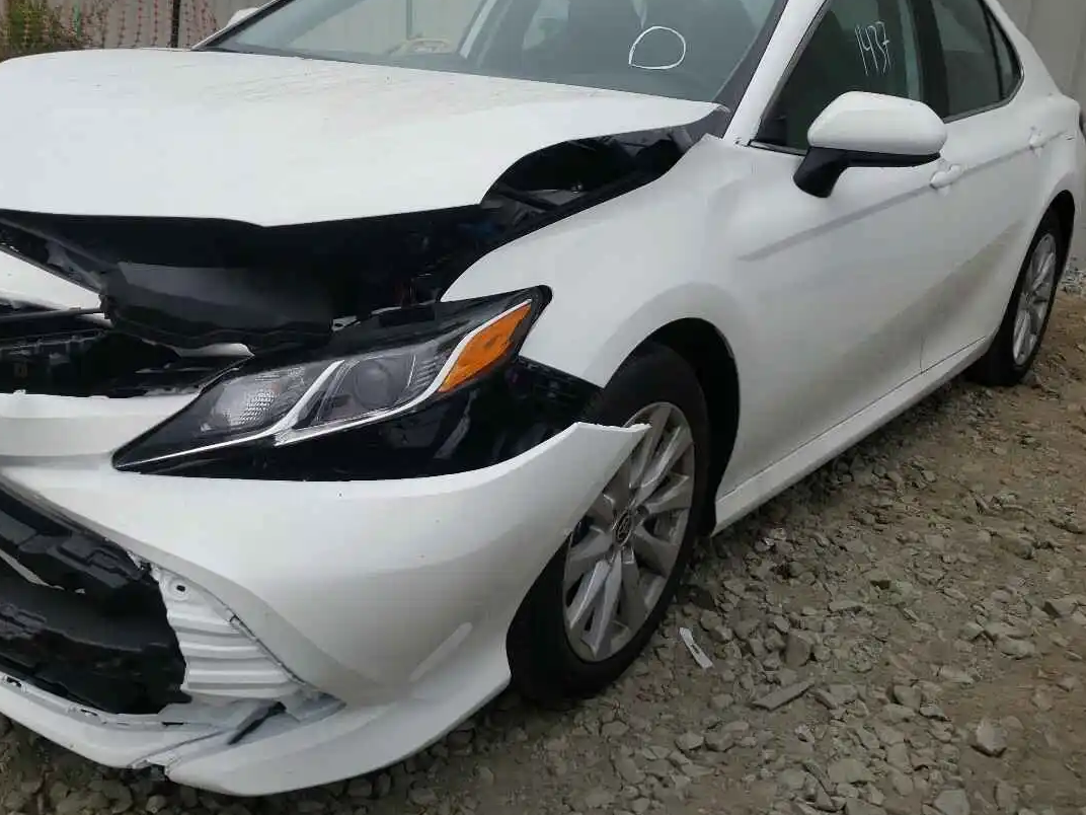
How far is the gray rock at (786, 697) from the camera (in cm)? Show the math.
Opposite edges: (757, 708), (811, 682)
Actual span ~ 12.5 cm
Apparent span = sqrt((811 - 757)**2 + (708 - 682)**2) = 60 px
Focal length ~ 1250 px
Depth = focal length * actual span / apparent span = 1250 * 12.5 / 60 = 260.4 cm
